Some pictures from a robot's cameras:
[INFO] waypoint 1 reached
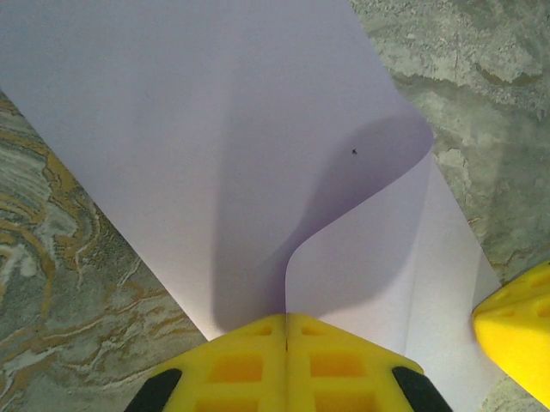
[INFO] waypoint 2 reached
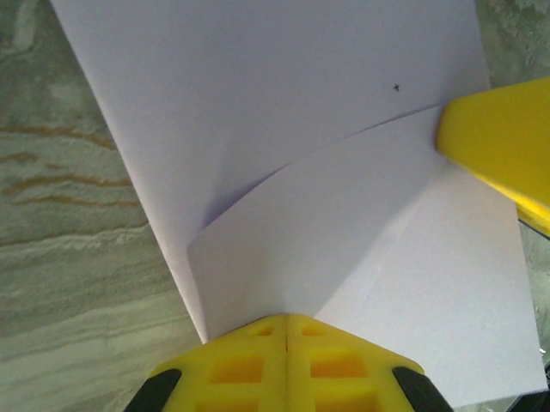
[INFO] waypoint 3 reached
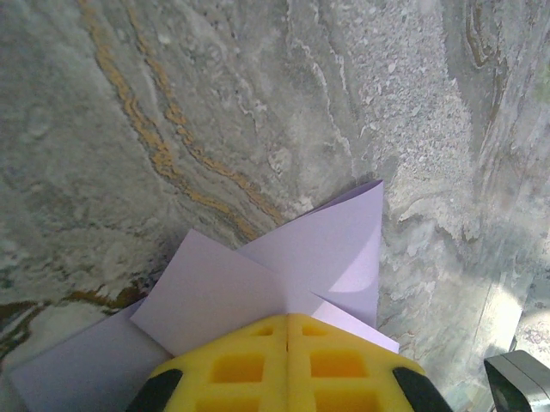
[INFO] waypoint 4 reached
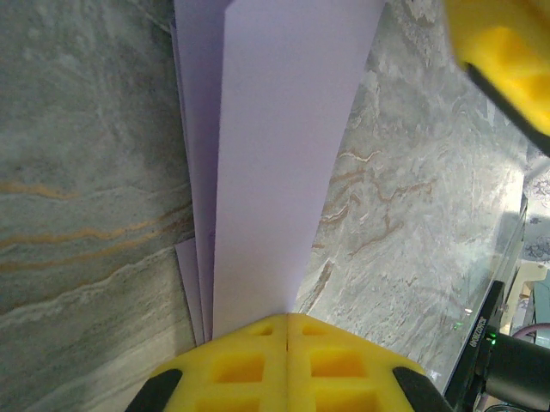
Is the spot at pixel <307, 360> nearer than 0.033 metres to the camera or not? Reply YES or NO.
NO
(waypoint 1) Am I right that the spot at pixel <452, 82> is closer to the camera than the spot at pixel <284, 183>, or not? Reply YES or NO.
NO
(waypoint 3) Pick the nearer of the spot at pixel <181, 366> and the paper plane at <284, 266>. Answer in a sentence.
Pretty sure it's the spot at pixel <181, 366>.
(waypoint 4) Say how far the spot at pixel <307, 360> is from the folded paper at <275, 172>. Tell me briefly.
Roughly 0.043 metres in a straight line.
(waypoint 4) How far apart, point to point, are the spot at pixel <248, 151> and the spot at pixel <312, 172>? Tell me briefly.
Best guess: 0.024 metres.
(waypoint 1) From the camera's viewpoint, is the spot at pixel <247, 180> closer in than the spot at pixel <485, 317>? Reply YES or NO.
YES
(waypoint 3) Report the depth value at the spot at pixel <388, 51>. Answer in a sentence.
It's roughly 0.094 metres from the lens.
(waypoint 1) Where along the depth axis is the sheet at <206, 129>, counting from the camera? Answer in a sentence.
Its depth is about 0.093 metres.
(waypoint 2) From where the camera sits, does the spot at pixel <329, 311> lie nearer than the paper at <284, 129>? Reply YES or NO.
NO
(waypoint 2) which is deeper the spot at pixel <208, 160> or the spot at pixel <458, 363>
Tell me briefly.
The spot at pixel <458, 363>.
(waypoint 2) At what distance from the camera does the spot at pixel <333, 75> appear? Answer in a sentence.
I'd estimate 0.080 metres.
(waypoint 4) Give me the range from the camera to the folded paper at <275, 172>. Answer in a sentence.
That's 0.084 metres.
